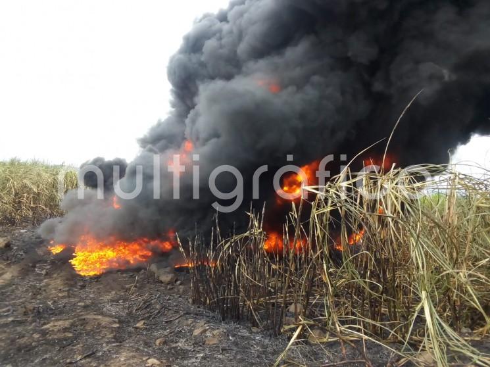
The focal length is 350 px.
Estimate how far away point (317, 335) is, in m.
2.754
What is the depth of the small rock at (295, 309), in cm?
354.9
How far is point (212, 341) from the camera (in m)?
2.857
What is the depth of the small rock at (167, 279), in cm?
470.7
